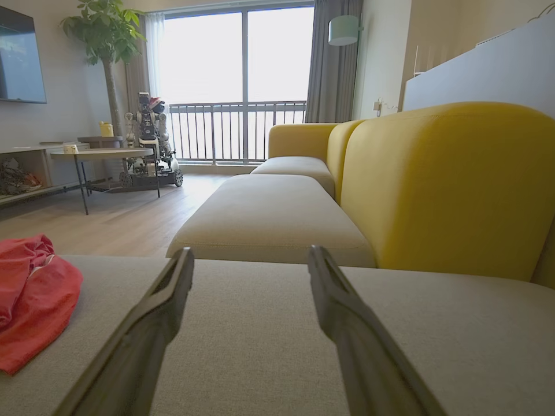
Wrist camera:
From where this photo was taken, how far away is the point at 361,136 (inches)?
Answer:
51.3in
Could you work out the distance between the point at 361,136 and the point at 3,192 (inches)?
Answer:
99.4in
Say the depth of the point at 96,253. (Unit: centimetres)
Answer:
141.5cm
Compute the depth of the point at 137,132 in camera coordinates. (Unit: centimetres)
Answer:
289.4cm
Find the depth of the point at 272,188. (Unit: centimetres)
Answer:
135.4cm
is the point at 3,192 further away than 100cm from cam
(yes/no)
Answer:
yes
